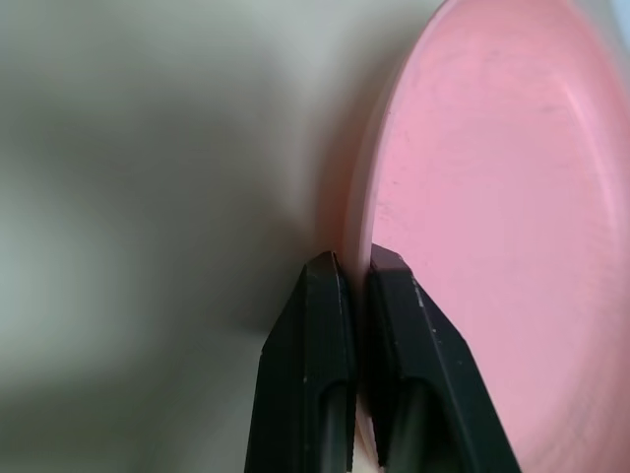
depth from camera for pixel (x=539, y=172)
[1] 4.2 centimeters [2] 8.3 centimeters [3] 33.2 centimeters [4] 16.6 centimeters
4
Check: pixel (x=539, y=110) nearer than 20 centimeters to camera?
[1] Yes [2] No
1
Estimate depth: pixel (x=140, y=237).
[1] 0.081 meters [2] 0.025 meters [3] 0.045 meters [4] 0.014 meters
1
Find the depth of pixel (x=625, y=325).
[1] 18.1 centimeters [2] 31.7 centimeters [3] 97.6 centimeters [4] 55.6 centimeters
1
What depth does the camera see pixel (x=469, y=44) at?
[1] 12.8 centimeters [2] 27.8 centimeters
1
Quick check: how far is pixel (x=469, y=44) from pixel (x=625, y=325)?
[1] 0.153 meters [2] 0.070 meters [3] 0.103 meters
1
